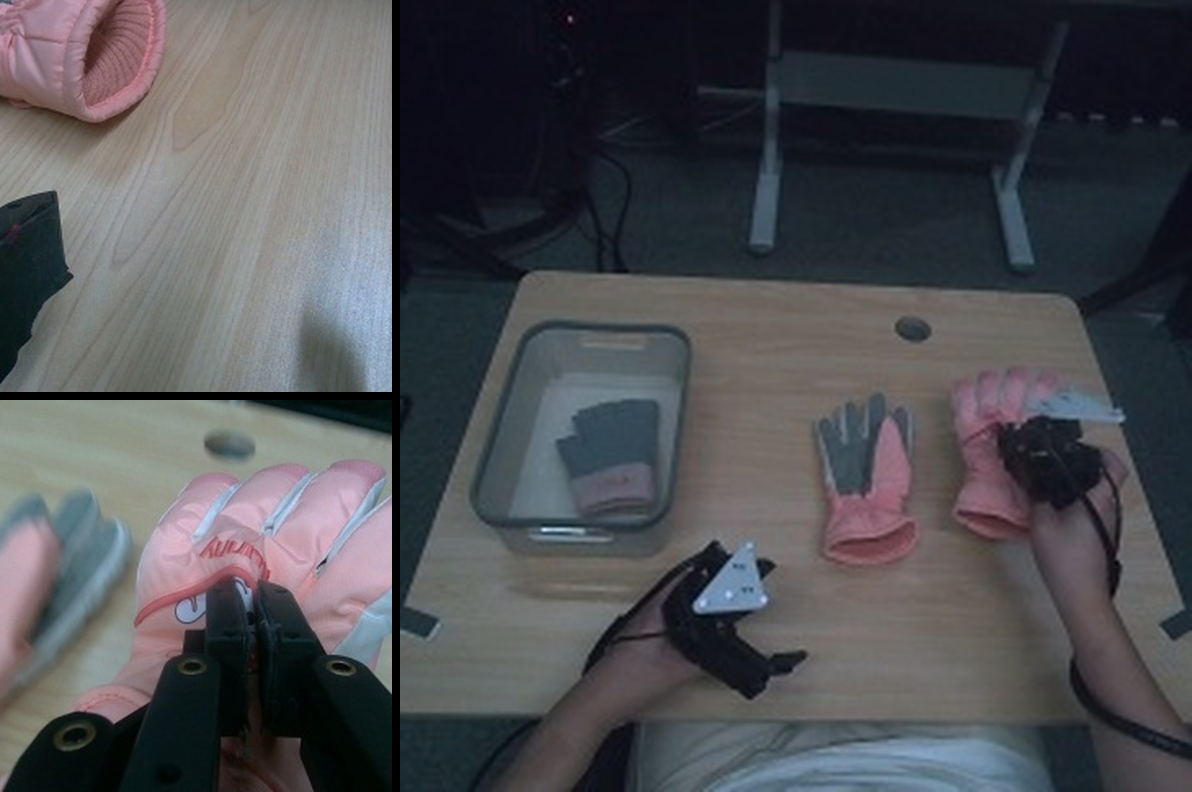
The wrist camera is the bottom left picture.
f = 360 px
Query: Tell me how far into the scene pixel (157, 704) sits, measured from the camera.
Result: 6.2 cm
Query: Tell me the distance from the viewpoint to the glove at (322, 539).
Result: 12.8 cm
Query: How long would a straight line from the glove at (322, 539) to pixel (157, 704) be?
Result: 9.3 cm
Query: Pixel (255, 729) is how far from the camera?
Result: 8.9 cm
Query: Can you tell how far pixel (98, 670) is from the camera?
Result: 19.9 cm
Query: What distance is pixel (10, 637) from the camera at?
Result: 16.3 cm
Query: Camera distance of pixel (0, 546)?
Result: 17.7 cm
